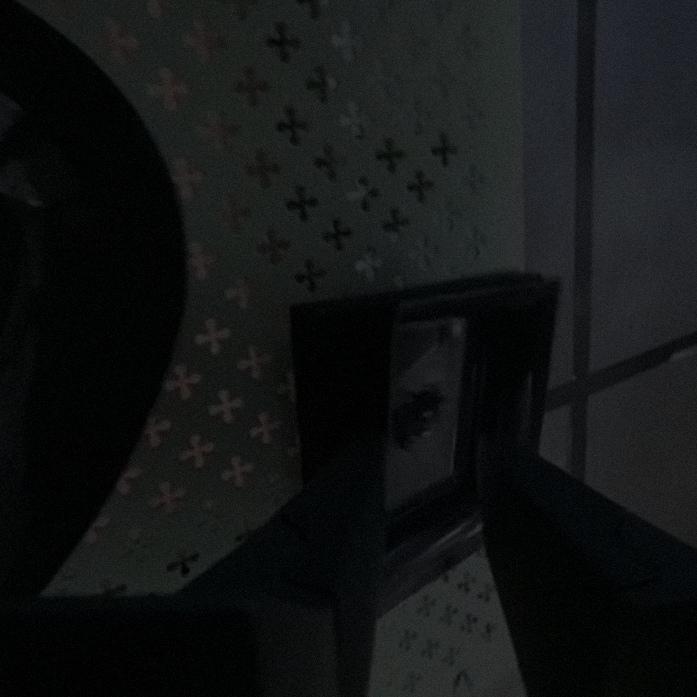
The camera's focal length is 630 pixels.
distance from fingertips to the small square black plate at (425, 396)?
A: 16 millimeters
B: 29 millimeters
B
